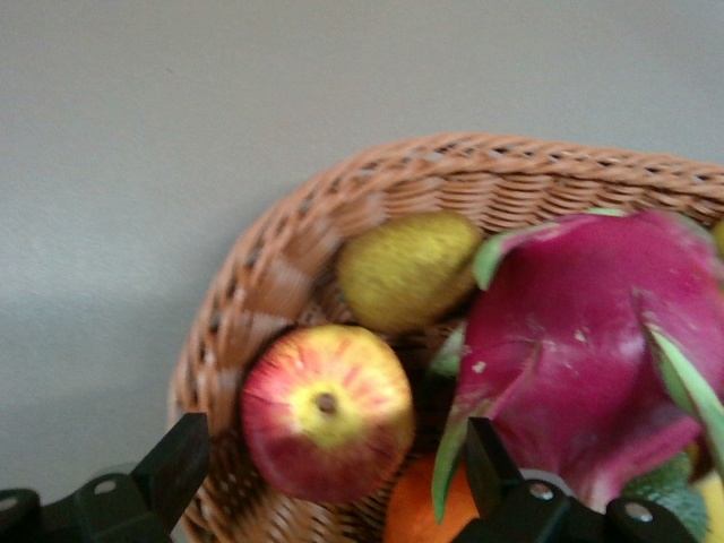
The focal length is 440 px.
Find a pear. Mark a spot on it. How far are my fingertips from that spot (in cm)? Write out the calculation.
Where the fingertips would meet: at (338, 442), depth ≈ 16.4 cm
Pear: at (407, 270), depth ≈ 17.8 cm
Forward = object depth - fingertip depth = 17.8 - 16.4 = 1.4 cm
Right of the fingertips ≈ 2.7 cm
Down from the fingertips ≈ -6.4 cm
Total distance = √(forward² + right² + down²) = √(1.4² + 2.7² + (-6.4)²) = 7.1 cm
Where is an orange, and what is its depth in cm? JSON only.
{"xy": [424, 515], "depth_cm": 17.9}
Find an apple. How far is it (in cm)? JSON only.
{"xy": [326, 411], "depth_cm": 16.6}
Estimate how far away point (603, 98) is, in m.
0.259
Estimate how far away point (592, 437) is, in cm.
14.6
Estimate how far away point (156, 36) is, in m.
0.229
